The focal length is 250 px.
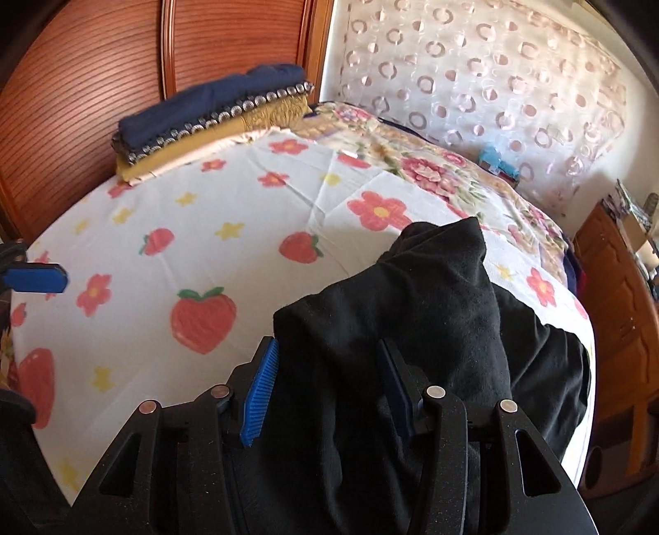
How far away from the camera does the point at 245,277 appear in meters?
0.232

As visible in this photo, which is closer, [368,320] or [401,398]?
[401,398]

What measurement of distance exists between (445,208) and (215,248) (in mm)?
315

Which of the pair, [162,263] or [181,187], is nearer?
[162,263]

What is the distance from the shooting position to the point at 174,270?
22.4 cm

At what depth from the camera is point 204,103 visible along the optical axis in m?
0.254

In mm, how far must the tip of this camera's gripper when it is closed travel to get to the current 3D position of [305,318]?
22

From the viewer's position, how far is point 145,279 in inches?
8.37

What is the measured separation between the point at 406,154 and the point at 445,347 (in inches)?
42.17

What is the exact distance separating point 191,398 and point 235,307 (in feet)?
0.288

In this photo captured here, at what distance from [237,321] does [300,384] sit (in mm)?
99

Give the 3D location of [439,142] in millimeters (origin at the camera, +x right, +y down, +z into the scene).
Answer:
(793, -1011, 1571)

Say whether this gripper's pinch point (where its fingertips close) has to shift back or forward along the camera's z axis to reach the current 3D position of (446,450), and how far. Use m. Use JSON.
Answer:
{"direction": "back", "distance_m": 0.078}

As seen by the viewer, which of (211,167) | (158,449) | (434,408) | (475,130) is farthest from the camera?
(475,130)

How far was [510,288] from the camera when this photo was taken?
26.3 centimetres

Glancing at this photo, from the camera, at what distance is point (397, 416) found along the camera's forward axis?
0.079 meters

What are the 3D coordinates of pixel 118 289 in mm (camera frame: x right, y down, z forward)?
(-223, 11, 199)

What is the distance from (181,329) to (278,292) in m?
0.094

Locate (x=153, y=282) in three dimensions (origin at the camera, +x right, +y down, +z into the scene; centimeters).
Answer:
(-17.9, 0.4, 21.2)

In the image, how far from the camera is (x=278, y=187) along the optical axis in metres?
0.320

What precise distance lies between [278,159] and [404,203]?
20.4 centimetres

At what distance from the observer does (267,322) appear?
207mm

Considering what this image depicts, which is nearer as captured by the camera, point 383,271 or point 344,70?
point 383,271

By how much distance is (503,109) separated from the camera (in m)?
1.112

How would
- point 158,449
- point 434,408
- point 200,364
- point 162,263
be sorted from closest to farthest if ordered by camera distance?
1. point 158,449
2. point 434,408
3. point 200,364
4. point 162,263

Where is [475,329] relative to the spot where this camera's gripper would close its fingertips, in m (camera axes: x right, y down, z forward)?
(0.083, -0.007, 0.002)

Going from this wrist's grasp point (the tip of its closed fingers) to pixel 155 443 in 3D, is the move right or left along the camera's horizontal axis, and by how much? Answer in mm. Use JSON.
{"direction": "left", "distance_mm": 51}
